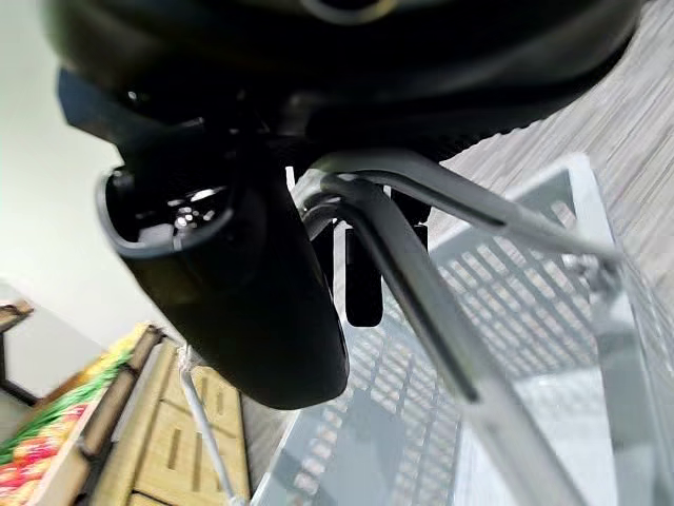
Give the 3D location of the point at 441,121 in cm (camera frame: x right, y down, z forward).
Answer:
(2.0, -2.8, 6.2)

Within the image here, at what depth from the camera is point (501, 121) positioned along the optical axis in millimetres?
63

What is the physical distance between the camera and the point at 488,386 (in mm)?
77

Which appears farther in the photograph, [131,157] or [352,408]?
[352,408]

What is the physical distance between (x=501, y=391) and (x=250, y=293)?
0.221 ft

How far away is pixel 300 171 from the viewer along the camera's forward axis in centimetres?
7.9

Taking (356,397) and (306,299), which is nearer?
(306,299)

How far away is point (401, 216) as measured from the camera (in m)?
0.084

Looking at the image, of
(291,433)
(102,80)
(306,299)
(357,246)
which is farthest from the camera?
(291,433)

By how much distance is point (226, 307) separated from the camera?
6.0cm

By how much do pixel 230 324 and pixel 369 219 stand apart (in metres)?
0.042

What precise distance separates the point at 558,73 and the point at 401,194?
5.0 cm

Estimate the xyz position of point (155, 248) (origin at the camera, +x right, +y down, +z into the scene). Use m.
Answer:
(-0.030, -0.003, 0.053)

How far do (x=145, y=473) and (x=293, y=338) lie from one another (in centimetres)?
114.0

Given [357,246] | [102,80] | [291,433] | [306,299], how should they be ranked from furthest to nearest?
[291,433]
[357,246]
[306,299]
[102,80]

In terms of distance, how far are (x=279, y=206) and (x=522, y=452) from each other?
0.092 meters

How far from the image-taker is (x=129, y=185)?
58 mm

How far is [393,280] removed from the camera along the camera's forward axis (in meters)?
0.078

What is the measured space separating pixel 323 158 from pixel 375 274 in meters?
0.061

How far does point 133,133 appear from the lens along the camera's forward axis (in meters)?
0.054

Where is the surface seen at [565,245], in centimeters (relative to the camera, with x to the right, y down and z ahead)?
(10.7, -0.9, 14.9)

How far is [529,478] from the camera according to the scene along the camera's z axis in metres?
0.088
